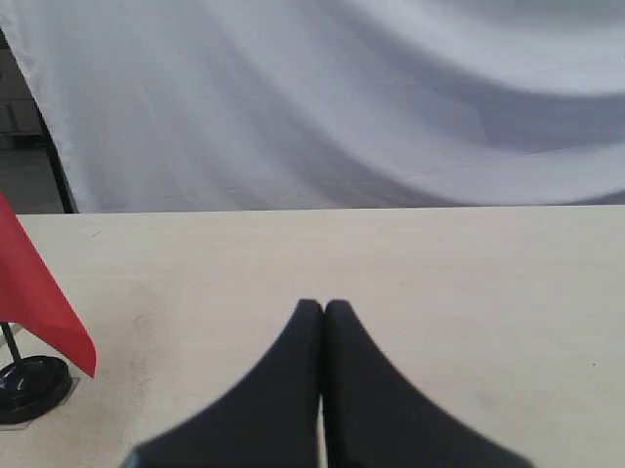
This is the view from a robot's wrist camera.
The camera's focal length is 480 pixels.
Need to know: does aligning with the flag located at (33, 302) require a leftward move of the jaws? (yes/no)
yes
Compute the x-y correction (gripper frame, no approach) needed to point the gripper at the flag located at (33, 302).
left: 18.1 centimeters, then down: 9.1 centimeters
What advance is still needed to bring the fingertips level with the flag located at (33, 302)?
17.9 centimeters
